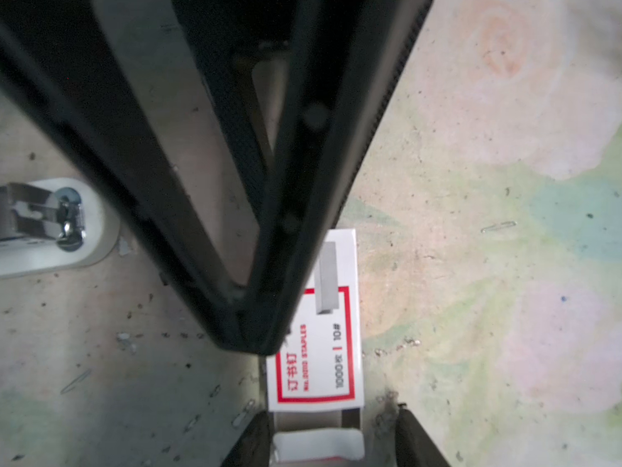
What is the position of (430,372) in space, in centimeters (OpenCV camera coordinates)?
(4.2, 4.6, 9.2)

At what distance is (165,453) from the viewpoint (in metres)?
0.095

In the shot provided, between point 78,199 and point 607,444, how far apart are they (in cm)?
19.8

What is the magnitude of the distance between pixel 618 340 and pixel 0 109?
234mm

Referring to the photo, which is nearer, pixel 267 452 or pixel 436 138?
pixel 267 452

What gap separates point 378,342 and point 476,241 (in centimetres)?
4.9

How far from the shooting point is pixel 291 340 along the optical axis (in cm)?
8.9

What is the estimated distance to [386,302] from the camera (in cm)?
9.6

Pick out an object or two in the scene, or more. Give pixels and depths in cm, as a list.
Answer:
- opened stapler [30, 230]: 8.5 cm

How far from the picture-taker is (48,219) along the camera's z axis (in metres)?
0.091

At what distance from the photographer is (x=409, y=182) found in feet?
0.329

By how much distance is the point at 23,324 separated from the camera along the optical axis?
10.4 cm

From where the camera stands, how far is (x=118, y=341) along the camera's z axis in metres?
0.101

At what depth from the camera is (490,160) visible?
99mm

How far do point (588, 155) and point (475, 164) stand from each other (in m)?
0.041

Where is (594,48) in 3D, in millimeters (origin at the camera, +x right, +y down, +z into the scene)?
(104, -63, 102)
